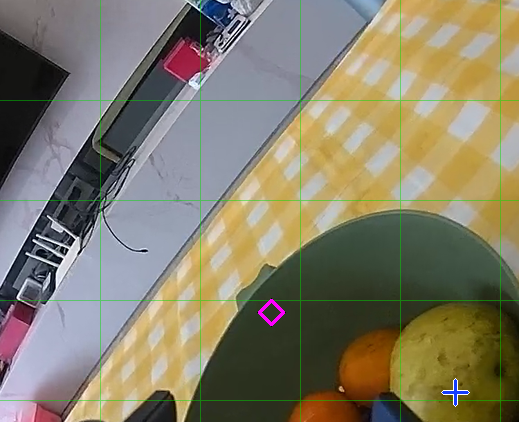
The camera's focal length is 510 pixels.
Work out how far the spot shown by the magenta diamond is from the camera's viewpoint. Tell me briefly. About 27cm.
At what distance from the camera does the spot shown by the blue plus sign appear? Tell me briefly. Estimated at 17cm.
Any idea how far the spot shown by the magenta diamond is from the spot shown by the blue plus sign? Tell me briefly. 12cm
